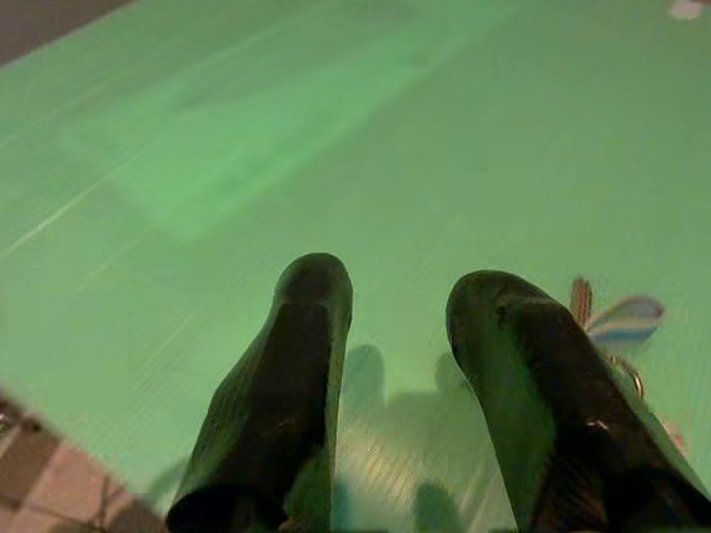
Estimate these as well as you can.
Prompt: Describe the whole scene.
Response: The view looks down past two dark gripper fingers at a smooth green surface with a paler reflection across its upper left part. Beside the right finger are a striped loop, a brown piece and a metal ring, partly hidden. Tiled floor shows at the lower left corner.

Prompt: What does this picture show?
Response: Two dark gripper fingers reach over a green surface, with a small item that has a metal ring and a striped loop lying by the right finger.

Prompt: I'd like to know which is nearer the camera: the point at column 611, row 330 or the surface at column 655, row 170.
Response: It looks like the point at column 611, row 330 is nearer.

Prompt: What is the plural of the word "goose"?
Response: The plural of "goose" is "geese".

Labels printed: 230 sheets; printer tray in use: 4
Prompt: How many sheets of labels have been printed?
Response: 230 sheets

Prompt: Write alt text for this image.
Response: A dark two-fingered gripper above a shiny green surface, with a small ringed item at the right.

